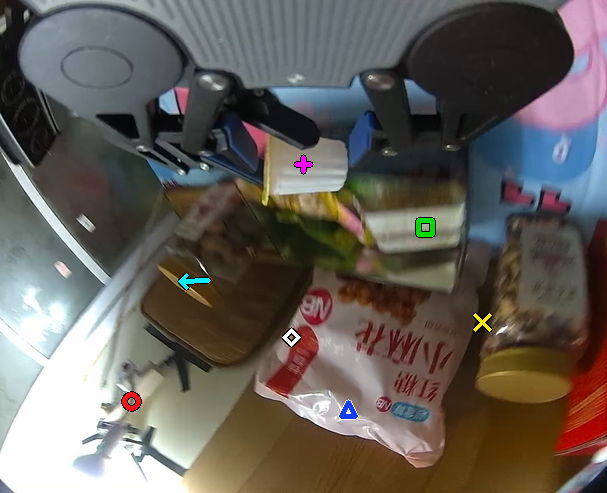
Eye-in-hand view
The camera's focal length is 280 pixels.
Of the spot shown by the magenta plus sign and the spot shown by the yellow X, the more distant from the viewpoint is the spot shown by the yellow X.
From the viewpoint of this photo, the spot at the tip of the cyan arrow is 32.7 cm away.
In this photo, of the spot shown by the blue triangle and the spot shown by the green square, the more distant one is the spot shown by the blue triangle.
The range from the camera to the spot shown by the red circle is 28.9 cm.
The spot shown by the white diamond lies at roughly 32.2 cm from the camera.
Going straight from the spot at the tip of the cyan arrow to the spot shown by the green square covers 28.1 cm.
